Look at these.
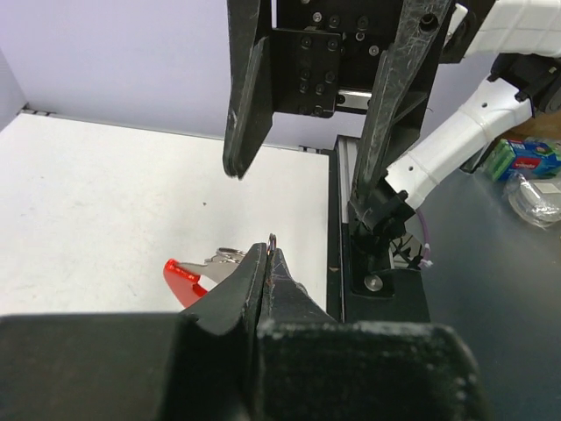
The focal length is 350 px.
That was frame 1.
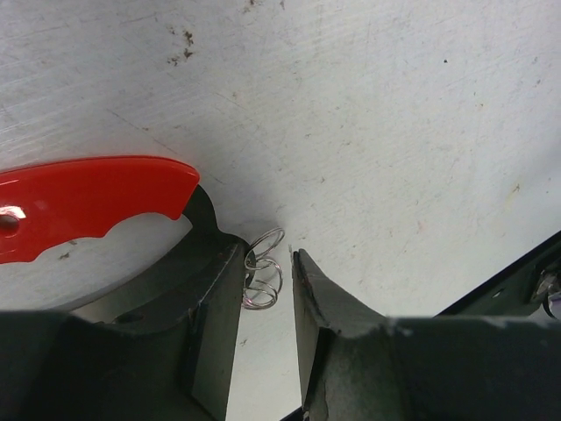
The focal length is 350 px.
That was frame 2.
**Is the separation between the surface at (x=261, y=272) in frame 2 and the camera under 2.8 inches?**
no

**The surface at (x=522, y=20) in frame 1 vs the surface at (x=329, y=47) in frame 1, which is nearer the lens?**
surface at (x=329, y=47) in frame 1

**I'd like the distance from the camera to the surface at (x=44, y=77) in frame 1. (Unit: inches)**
29.5

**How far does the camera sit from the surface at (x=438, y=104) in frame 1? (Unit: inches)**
28.5

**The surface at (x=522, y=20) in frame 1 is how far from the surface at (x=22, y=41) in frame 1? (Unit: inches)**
33.6

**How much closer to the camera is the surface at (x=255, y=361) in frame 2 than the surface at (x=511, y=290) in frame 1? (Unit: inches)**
14.7

